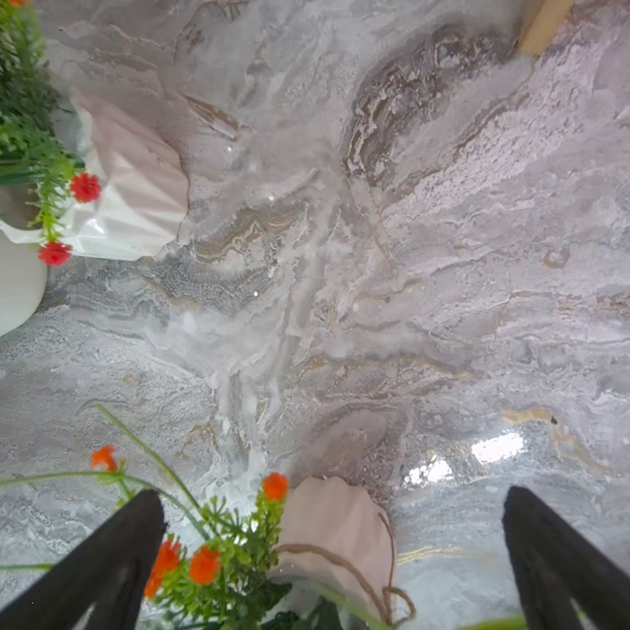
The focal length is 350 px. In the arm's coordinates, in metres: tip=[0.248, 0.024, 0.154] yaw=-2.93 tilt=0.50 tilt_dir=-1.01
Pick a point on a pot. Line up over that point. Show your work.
Pot: pixel (336, 534)
Spot straight below the gripper: (368, 390)
Error right in the picture ≈ -0.013 m
Error up in the picture ≈ -0.061 m
Picture right, in the arm's axes = (cos(yaw), sin(yaw)) = (cos(-2.93), sin(-2.93)) = (-0.978, -0.210)
Picture up, in the arm's axes = (-sin(yaw), cos(yaw)) = (0.210, -0.978)
Move = error right × picture right + error up × picture up = -0.013 × (-0.978, -0.210) + (-0.061) × (0.210, -0.978) = (0.000, 0.062) m
Target = tip + move = (0.248, 0.024) + (0.000, 0.062) = (0.248, 0.086) m
Distance to move = √(0.000² + 0.062²) = 0.062 m
Lined up to begin with (within 0.02 m)? 0.062 ≥ 0.02, so no
